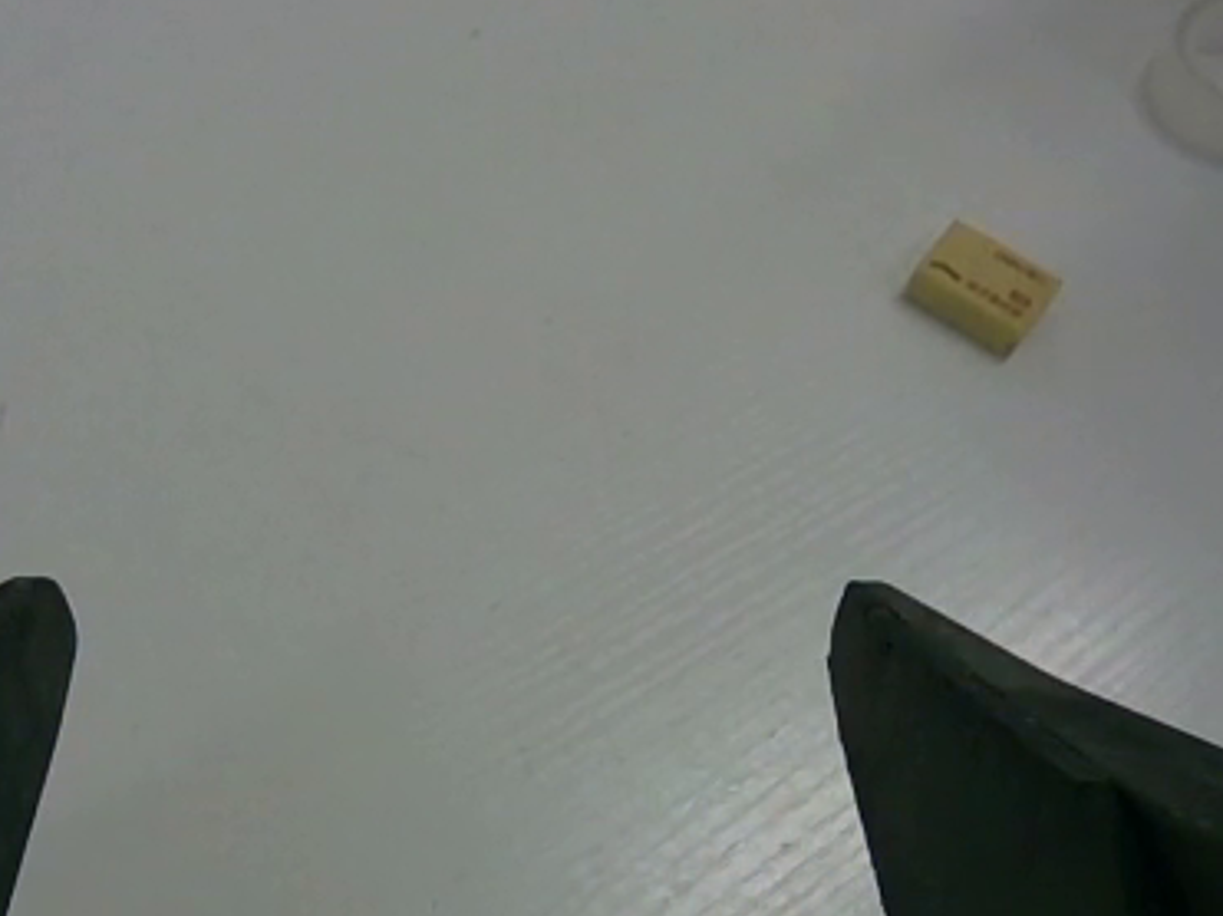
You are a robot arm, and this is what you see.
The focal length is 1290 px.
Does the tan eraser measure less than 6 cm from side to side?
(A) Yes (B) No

(A)

